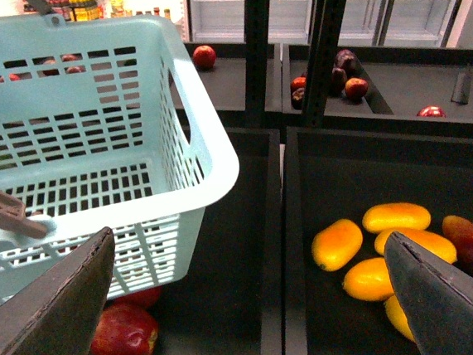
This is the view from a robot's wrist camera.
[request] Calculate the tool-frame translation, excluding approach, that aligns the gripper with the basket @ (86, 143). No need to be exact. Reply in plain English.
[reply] It's 20 centimeters left and 13 centimeters down in the gripper's frame.
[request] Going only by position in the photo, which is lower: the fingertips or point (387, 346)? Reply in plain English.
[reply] In the photo, point (387, 346) appears lower than the fingertips.
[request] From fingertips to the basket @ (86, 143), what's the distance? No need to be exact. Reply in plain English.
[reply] 41 centimeters away.
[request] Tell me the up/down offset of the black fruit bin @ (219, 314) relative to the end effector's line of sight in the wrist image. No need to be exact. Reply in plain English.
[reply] I'd say 37 centimeters down.
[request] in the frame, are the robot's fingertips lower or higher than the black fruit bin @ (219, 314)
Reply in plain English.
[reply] The robot's fingertips are higher in the frame.
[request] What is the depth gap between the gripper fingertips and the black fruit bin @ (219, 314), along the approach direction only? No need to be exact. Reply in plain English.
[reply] Roughly 24 centimeters ahead of the tips.
